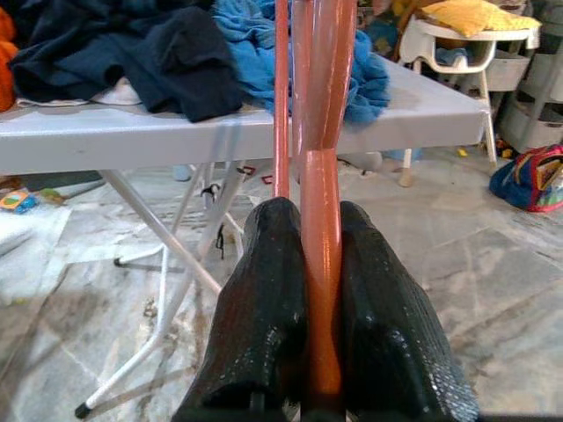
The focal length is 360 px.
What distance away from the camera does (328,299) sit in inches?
2.61

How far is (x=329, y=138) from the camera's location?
0.08 m

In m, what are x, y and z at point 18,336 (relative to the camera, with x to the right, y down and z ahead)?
(-0.737, 0.359, 0.989)

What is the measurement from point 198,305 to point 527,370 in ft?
3.01

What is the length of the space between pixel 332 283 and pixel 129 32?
424 millimetres

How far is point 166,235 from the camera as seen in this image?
2.189 feet

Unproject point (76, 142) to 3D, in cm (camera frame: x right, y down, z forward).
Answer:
(-20.2, -6.3, 34.8)

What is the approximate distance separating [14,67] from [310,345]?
17.45 inches

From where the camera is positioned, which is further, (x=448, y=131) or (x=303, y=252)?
(x=448, y=131)

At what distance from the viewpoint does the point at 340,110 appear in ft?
0.26

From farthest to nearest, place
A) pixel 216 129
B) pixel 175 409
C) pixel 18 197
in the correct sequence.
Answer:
pixel 18 197
pixel 175 409
pixel 216 129

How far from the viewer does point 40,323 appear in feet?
3.36

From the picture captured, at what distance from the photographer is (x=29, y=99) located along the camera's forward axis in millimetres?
372

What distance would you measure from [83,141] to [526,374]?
112.7cm

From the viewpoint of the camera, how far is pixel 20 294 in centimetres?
110.6

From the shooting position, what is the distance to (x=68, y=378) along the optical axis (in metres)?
0.90

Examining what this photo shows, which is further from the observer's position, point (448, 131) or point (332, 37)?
point (448, 131)

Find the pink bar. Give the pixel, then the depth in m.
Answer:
(322, 263), 0.069 m
